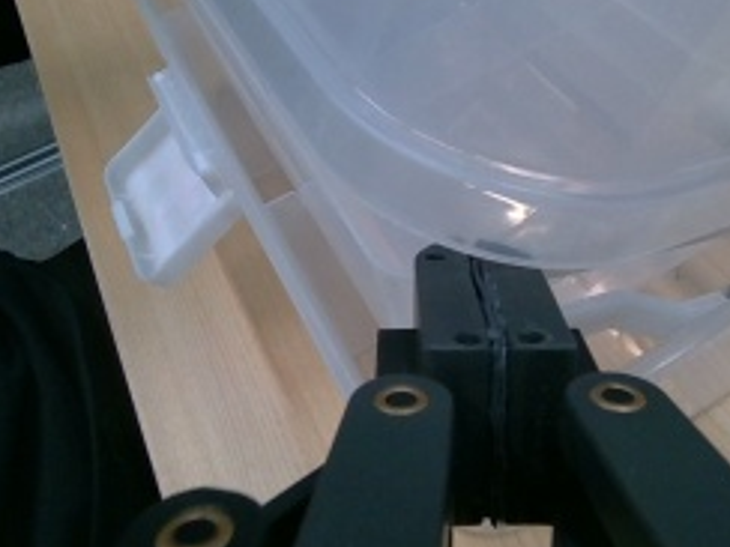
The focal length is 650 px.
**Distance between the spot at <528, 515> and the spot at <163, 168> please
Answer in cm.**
21.2 centimeters

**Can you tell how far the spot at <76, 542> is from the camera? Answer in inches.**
10.4 inches

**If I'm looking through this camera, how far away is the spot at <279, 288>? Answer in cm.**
30.4 centimeters

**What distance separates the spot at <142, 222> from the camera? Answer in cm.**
25.2 centimeters

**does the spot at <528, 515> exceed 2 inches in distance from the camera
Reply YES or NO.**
YES

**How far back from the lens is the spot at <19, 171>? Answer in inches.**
53.6 inches

